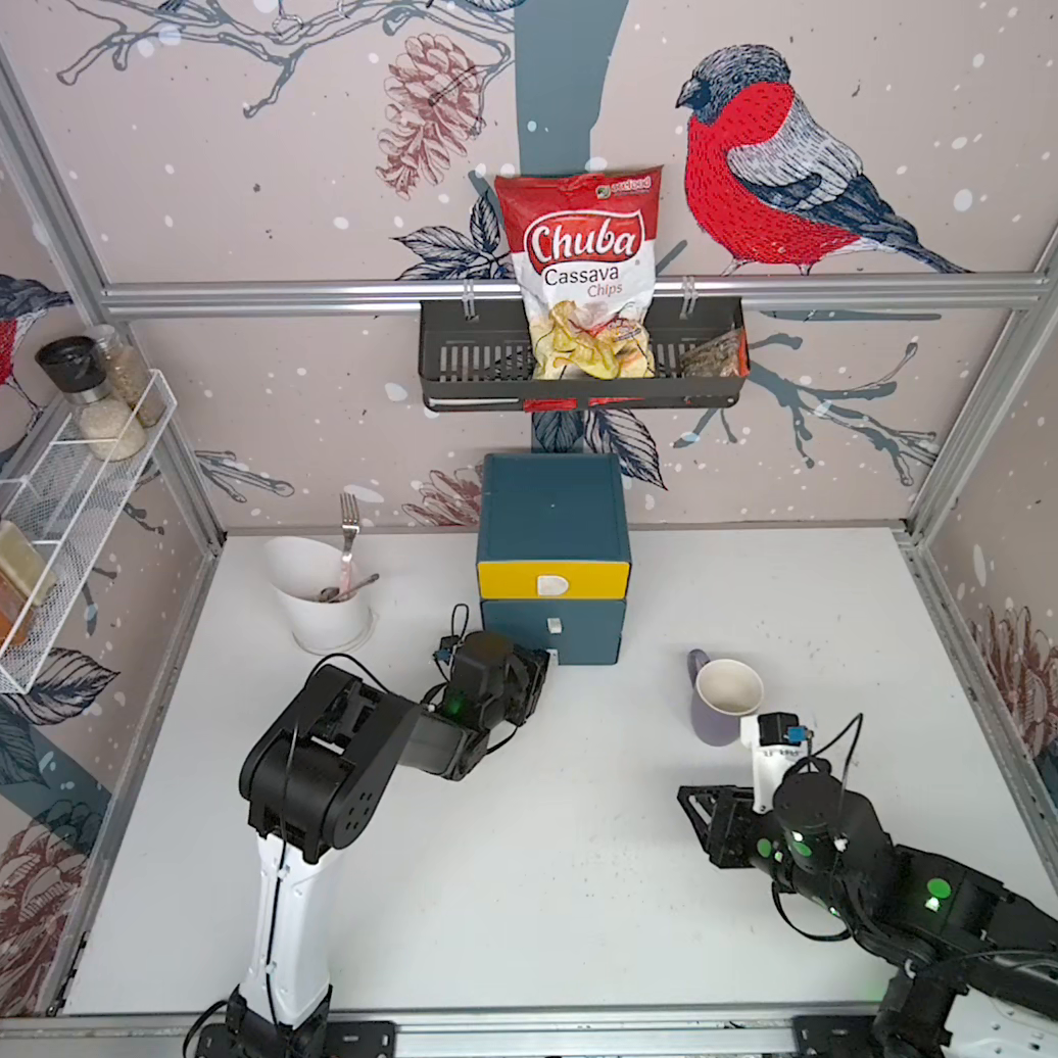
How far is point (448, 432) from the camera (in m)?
1.157
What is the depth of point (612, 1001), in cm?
78.5
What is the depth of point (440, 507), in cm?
124.7
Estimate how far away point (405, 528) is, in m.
1.265
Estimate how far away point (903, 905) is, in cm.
55.3
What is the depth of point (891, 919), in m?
0.552
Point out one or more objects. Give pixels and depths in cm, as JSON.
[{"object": "white utensil cup", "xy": [340, 620], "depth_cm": 102.6}, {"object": "metal fork", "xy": [351, 513], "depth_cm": 104.6}]
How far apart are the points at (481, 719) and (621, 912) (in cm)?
27.8
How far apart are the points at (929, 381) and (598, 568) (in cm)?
61.4
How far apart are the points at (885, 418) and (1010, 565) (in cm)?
28.4
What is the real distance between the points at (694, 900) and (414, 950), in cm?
32.3
